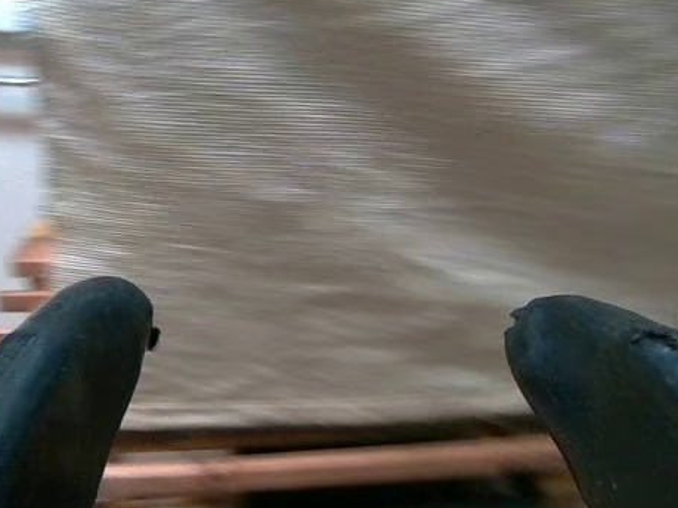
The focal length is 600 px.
Give me the range from the camera to the spot at (380,191). Tell me briefly. Answer: Looking through the camera, the spot at (380,191) is about 27.7 centimetres away.
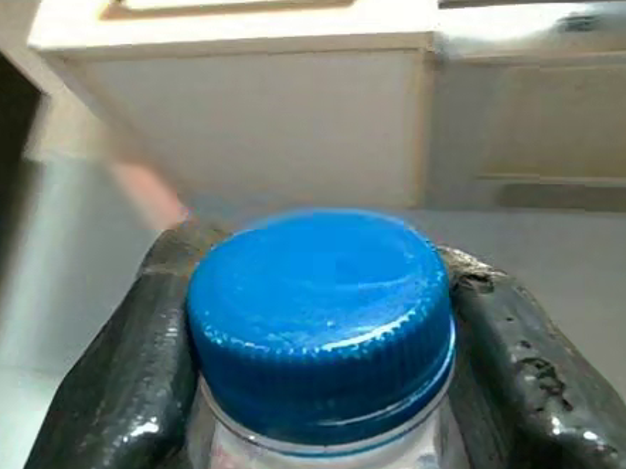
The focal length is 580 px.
Give me the range from the camera to the spot at (513,286). Tell me briefly. Answer: Looking through the camera, the spot at (513,286) is about 7.3 centimetres away.
